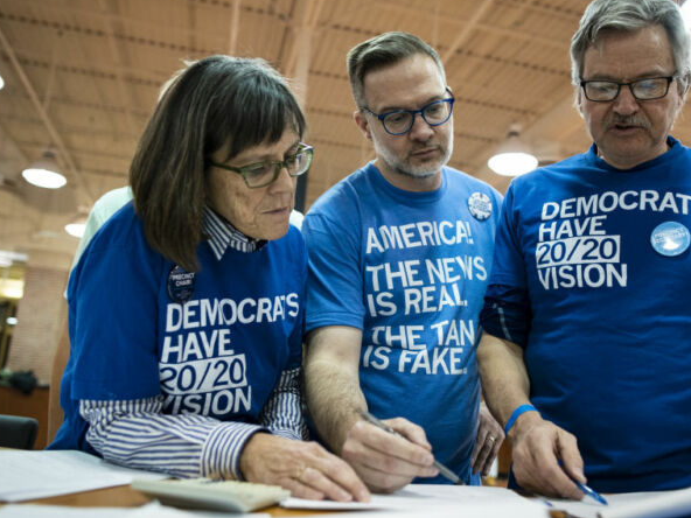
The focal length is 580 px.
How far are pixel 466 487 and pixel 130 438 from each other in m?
0.63

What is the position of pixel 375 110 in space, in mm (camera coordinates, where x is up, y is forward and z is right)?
(418, 1631, 85)

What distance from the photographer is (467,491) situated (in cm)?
104

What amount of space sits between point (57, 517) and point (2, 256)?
15.3 metres

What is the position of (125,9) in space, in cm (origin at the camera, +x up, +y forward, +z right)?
(280, 674, -245)

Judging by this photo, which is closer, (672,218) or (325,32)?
(672,218)

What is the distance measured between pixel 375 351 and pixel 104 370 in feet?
2.06

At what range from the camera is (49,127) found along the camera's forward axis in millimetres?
8963

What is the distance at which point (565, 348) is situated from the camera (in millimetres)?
1238

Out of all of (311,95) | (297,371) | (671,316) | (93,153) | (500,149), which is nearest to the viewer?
(671,316)

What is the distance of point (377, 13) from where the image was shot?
6.21 metres

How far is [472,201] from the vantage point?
1670 millimetres

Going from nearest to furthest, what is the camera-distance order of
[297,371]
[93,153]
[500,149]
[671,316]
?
[671,316] → [297,371] → [500,149] → [93,153]

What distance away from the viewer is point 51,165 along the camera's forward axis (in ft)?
23.6

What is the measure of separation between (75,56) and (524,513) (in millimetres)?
8482

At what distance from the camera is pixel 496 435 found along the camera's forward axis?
1535 mm

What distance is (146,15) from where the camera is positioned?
22.2 ft

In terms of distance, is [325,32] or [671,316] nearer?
[671,316]

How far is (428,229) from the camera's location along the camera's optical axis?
1.56 metres

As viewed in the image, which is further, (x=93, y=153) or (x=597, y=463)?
(x=93, y=153)

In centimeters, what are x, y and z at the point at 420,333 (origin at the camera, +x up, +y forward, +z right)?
(-19, 146, 19)

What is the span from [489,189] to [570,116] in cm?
580

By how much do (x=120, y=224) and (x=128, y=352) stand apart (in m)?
0.26
